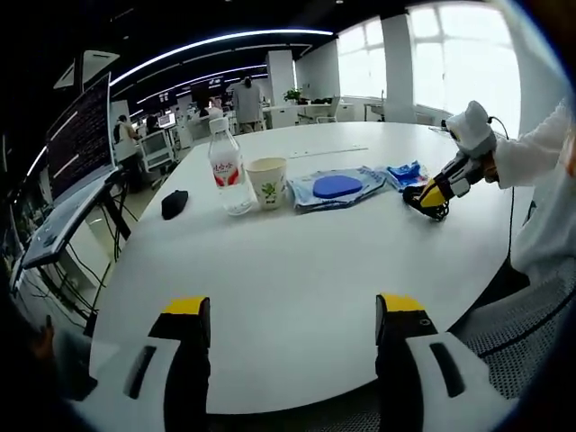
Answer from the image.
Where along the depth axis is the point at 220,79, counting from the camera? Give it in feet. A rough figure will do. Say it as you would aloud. Eight feet
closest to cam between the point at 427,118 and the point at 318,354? The point at 318,354
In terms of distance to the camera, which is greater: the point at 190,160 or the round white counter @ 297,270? The point at 190,160
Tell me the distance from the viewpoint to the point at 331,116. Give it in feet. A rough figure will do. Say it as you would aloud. Ten feet
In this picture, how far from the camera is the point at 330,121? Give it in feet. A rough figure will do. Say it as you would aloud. Ten feet
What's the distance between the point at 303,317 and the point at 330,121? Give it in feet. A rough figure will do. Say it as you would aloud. Eleven feet
